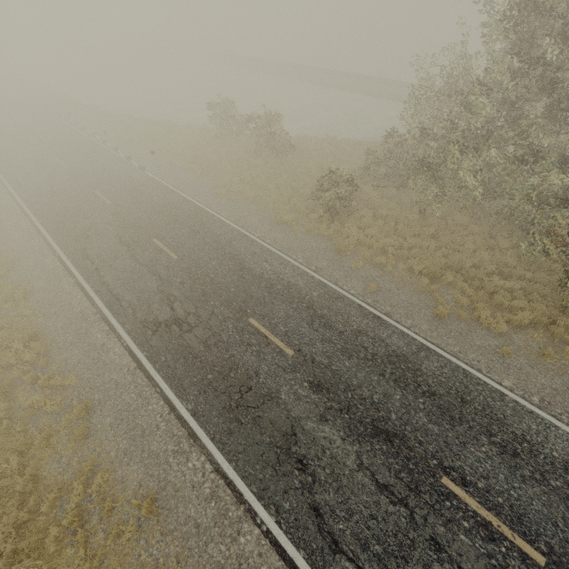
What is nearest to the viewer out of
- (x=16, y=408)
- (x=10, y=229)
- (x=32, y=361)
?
(x=16, y=408)

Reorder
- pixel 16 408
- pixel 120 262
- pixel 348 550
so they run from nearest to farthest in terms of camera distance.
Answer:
pixel 348 550 → pixel 16 408 → pixel 120 262

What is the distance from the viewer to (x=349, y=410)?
844 centimetres

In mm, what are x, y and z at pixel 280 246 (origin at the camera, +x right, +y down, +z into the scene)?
(-201, -1894, 14258)

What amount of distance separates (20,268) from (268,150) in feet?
54.8

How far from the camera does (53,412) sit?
29.1 ft

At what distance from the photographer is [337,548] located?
6.45m

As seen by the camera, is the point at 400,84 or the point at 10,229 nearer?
the point at 10,229

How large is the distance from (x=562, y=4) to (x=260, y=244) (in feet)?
41.9

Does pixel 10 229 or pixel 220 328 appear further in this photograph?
pixel 10 229

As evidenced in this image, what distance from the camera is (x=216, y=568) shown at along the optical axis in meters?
6.41

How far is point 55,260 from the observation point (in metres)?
13.9

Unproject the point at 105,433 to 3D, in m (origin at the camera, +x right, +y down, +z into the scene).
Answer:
(-5.30, 4.41, 8.42)

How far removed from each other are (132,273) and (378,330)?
423 inches

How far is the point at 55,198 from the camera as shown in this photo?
57.7ft

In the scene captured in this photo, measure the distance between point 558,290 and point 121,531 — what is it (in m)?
16.5

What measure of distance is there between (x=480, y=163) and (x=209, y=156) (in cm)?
1790

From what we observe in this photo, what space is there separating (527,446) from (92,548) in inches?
446

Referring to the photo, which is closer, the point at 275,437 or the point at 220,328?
the point at 275,437

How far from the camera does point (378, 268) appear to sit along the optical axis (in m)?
13.1
